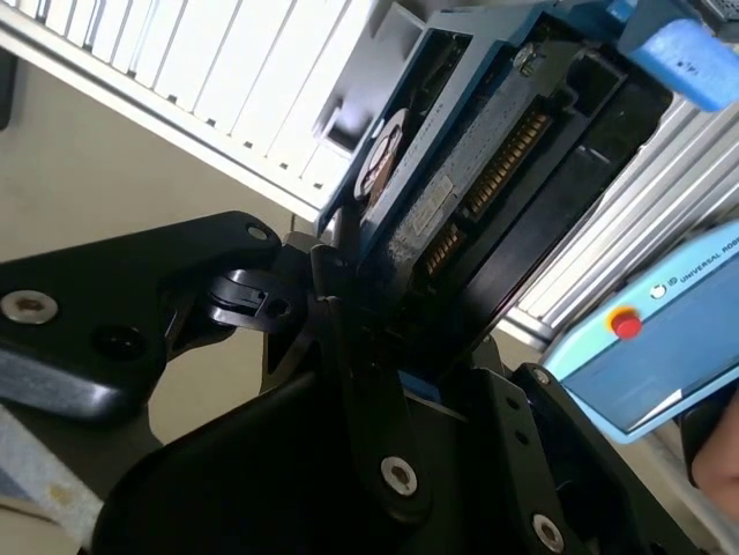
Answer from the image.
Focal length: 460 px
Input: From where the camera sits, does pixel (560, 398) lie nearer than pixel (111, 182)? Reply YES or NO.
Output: YES
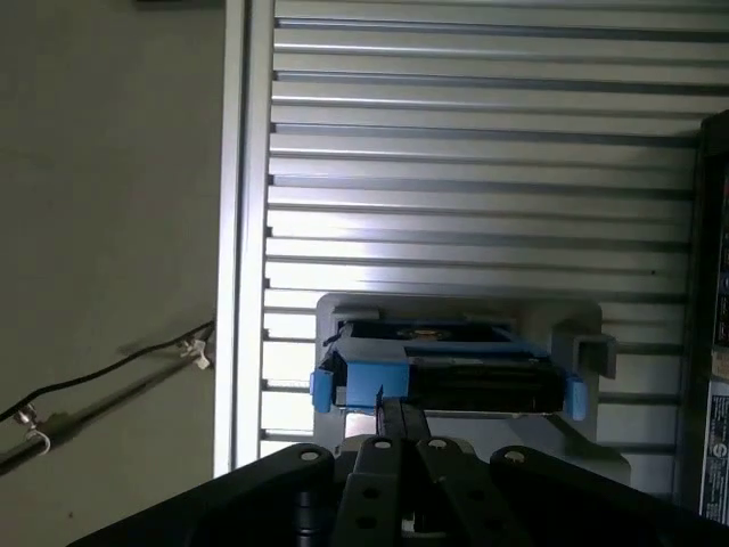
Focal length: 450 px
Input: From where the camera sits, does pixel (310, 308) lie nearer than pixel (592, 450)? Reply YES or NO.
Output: NO
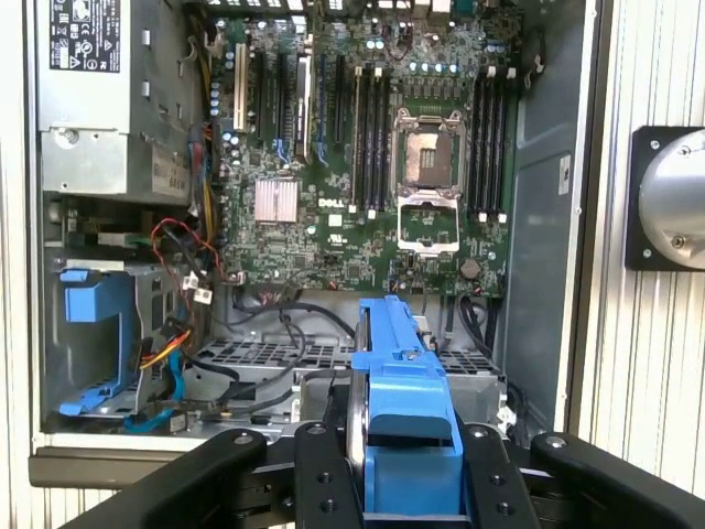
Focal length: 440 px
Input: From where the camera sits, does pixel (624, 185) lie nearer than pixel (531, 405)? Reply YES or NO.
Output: NO
